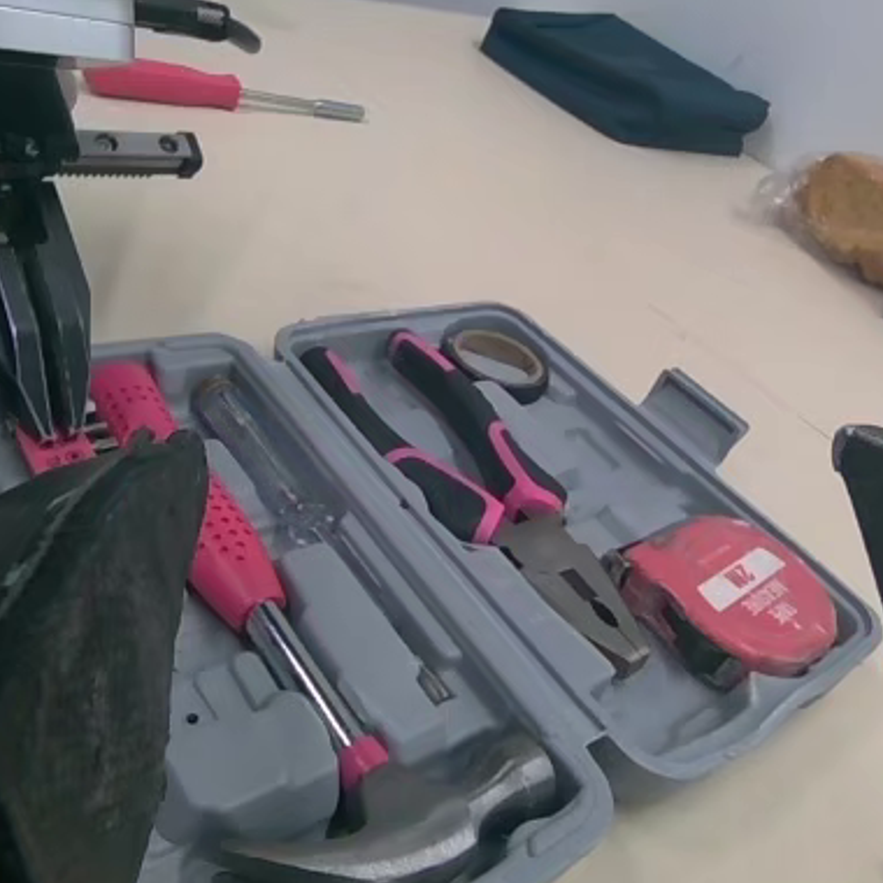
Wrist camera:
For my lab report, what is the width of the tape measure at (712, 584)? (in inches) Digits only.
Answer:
2.2
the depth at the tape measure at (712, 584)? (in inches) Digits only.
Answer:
10.7
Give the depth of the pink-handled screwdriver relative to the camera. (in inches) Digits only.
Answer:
20.1
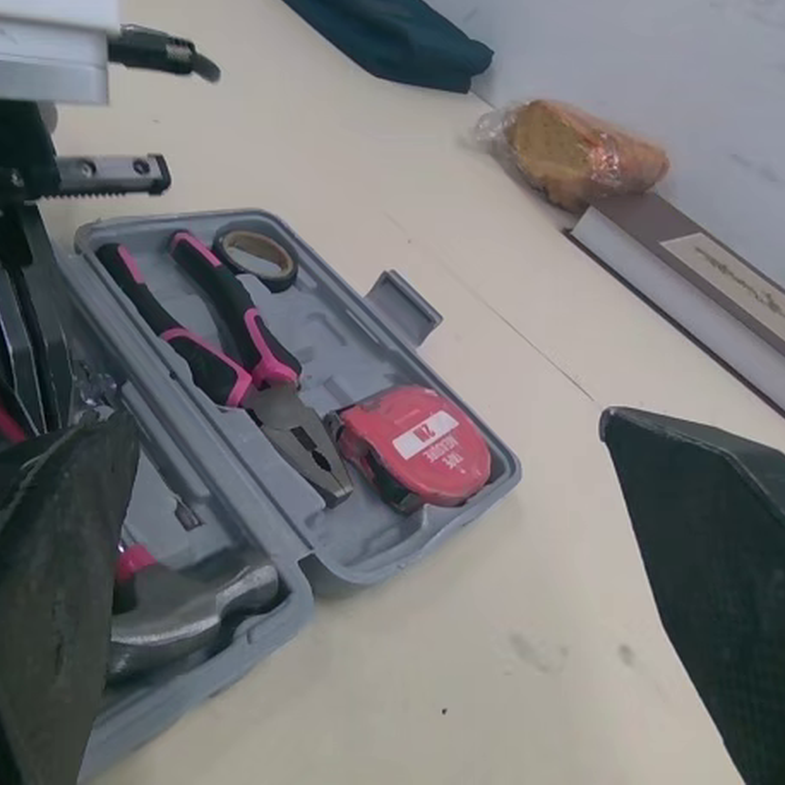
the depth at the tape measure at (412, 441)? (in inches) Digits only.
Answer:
10.8
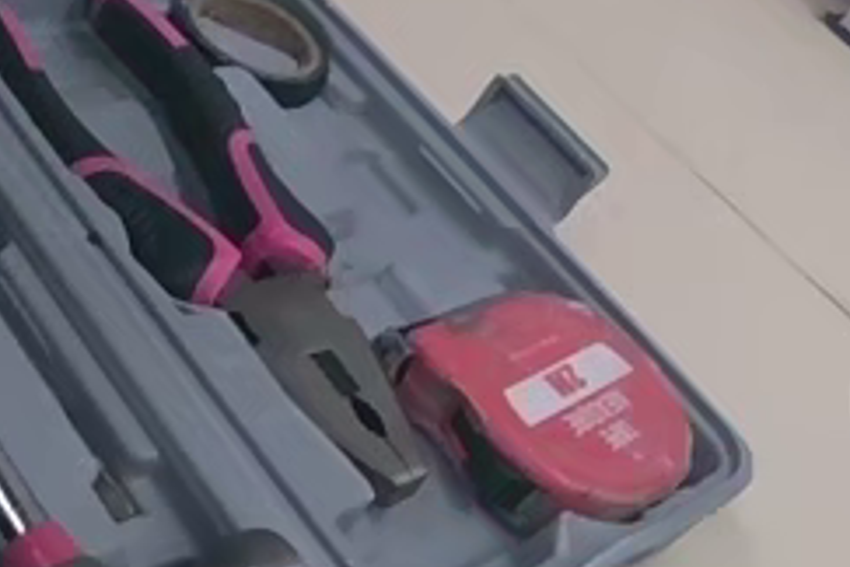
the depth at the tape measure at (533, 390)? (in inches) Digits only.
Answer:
11.4
